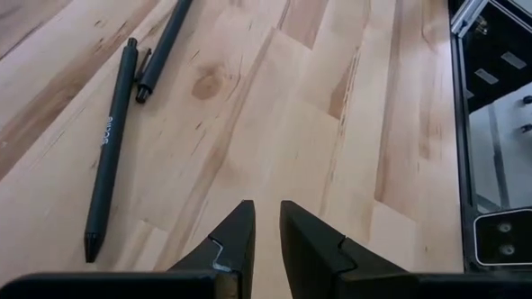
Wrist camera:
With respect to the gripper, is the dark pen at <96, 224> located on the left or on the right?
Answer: From what I can see, left.
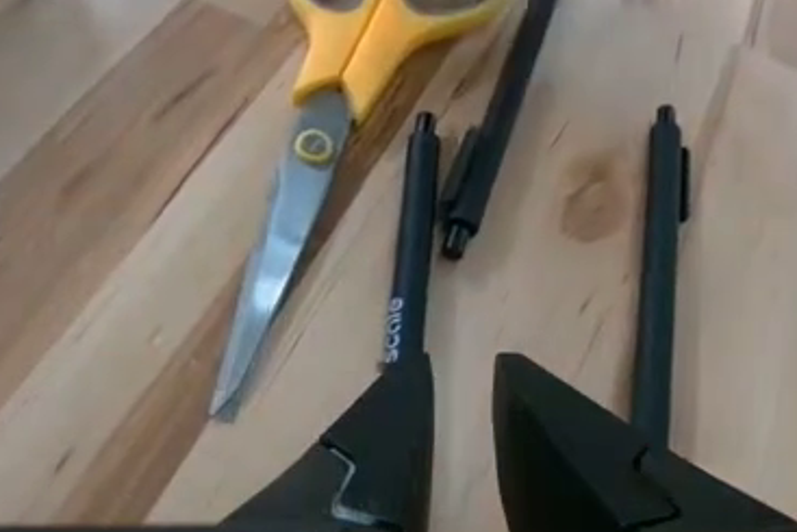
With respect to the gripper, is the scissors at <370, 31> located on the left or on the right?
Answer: From what I can see, left.
